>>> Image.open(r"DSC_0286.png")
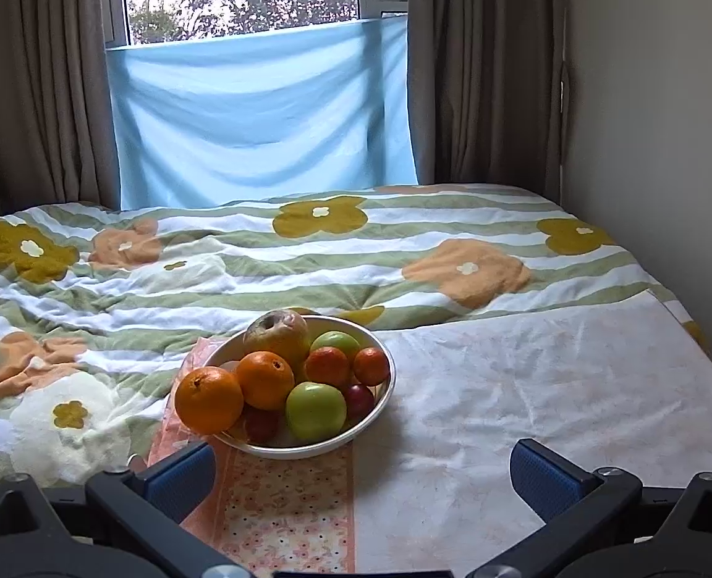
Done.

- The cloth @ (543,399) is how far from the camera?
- The cloth @ (543,399) sits about 43.4cm away.
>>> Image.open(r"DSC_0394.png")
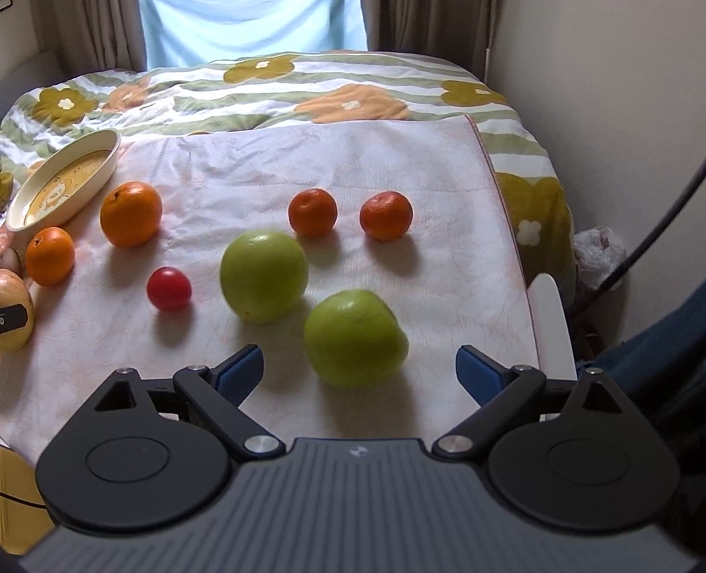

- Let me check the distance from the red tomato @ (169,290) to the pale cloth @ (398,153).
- Close to 24.4cm.
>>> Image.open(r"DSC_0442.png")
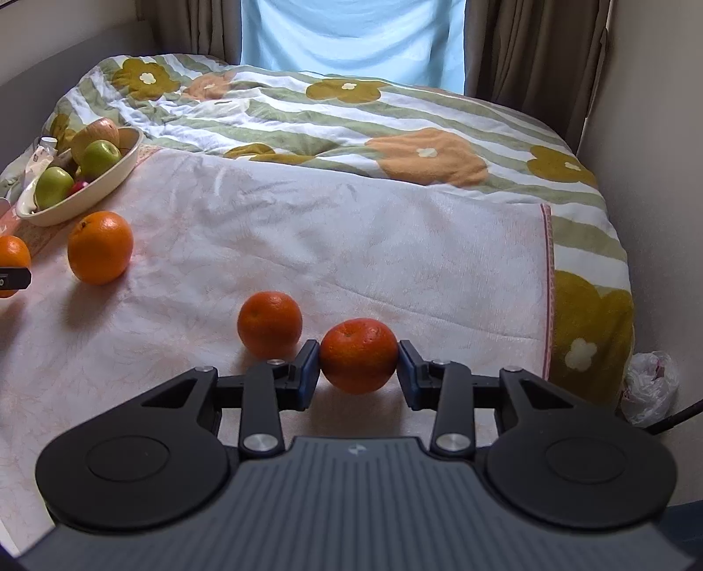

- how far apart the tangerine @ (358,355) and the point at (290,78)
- The distance is about 118.9cm.
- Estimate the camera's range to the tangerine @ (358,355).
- That's 12.4cm.
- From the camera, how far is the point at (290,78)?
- Roughly 103.1cm from the viewpoint.
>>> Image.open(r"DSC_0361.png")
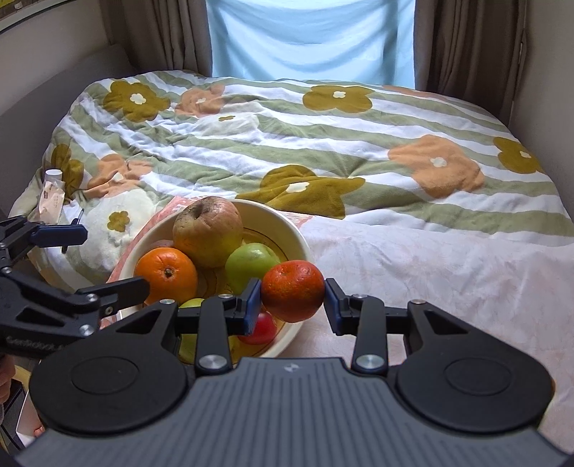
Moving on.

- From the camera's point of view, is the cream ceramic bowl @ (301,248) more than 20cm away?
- Yes
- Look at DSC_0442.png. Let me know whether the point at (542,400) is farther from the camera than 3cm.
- Yes
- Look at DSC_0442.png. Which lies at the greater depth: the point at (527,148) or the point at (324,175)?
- That's the point at (527,148).
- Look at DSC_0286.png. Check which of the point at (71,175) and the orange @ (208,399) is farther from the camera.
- The more distant is the point at (71,175).
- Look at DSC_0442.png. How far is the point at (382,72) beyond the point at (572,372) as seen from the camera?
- The gap is 93.3cm.
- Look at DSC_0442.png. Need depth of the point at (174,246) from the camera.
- That's 23.1cm.
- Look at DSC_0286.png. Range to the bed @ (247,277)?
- 106.4cm.
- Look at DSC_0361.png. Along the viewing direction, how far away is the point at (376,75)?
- The camera is 123.4cm from the point at (376,75).
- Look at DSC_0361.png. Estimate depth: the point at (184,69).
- It's roughly 127.2cm from the lens.
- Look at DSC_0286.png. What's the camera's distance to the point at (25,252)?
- I'd estimate 103.7cm.
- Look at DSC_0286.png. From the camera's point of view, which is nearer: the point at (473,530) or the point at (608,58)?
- The point at (473,530) sits closer.
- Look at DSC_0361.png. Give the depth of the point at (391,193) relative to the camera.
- Depth: 57.5cm.
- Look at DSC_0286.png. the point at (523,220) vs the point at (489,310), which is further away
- The point at (523,220) is further.
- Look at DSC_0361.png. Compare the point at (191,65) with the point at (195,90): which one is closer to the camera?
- The point at (195,90) is closer to the camera.
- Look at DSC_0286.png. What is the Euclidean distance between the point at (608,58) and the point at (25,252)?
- It's about 179.8cm.
